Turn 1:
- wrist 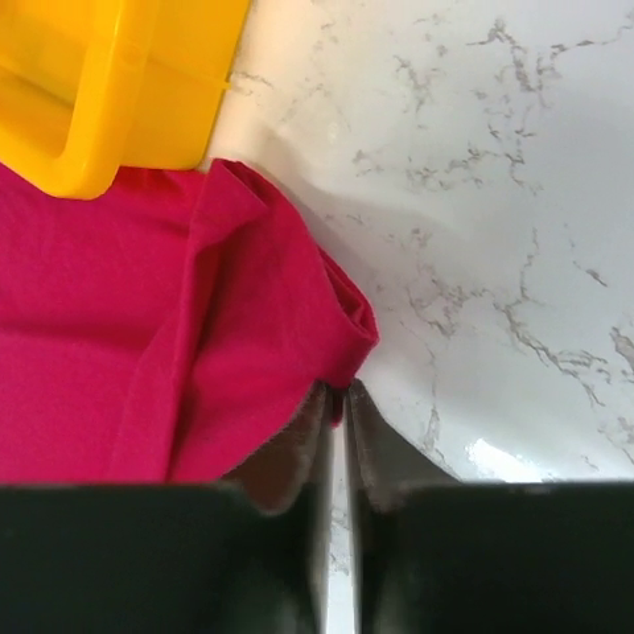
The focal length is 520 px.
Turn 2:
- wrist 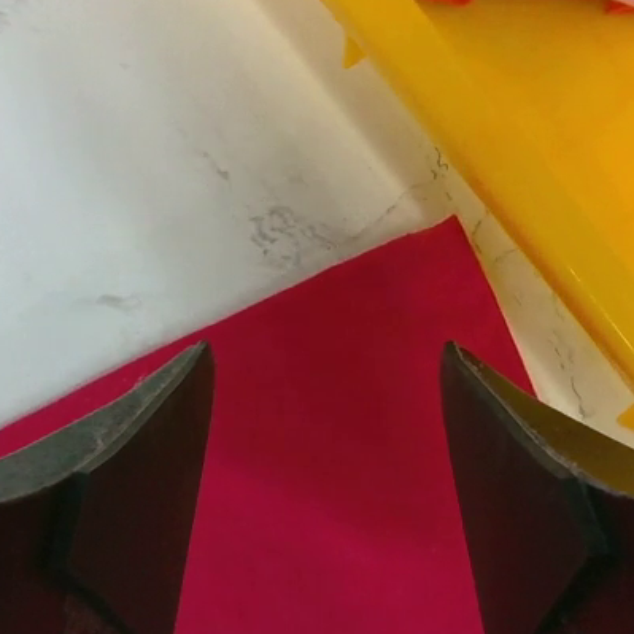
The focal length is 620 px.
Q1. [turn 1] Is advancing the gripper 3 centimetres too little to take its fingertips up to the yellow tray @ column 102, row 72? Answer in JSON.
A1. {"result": true}

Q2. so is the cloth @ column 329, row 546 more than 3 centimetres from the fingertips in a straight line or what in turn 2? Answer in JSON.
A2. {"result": true}

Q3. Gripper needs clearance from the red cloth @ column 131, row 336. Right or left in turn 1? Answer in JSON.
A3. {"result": "right"}

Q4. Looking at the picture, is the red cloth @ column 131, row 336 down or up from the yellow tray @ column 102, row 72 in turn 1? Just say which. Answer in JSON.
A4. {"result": "down"}

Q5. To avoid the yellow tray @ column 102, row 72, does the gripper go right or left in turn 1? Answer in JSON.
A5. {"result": "right"}

